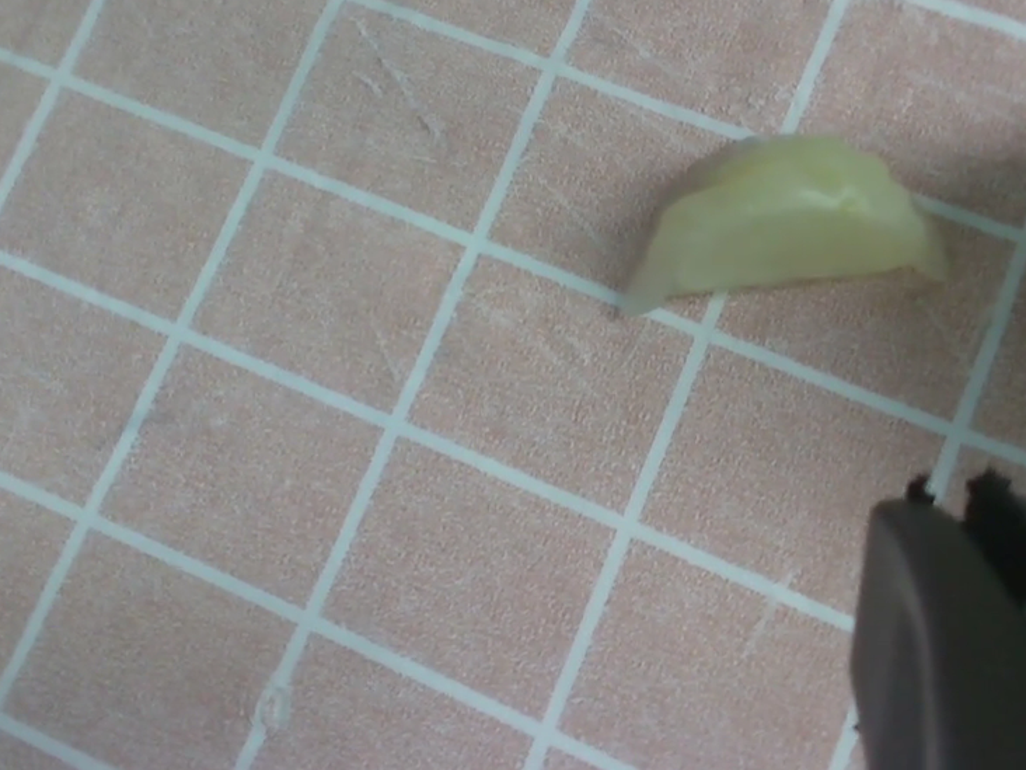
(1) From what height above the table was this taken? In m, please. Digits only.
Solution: 0.243
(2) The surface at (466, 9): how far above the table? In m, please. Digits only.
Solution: 0.000
